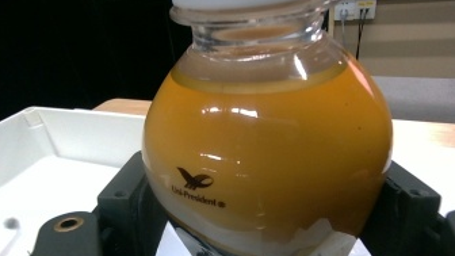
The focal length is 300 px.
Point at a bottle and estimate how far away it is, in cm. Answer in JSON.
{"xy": [266, 145], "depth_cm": 6.0}
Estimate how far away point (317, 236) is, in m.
0.068
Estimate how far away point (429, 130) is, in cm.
42.6
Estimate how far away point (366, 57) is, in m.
1.377
